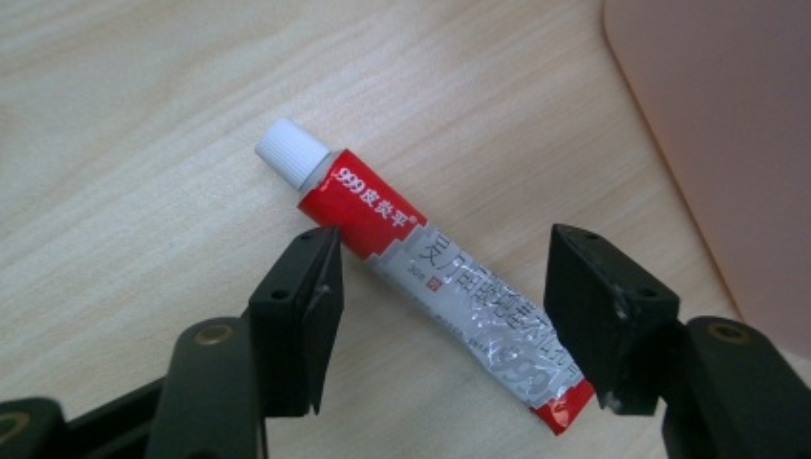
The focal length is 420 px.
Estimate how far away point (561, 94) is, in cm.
13.7
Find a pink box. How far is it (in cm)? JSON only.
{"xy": [727, 144], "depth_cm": 11.4}
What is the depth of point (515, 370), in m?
0.129
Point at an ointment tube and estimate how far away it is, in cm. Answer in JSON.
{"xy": [427, 278], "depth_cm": 11.6}
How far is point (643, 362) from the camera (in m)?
0.071
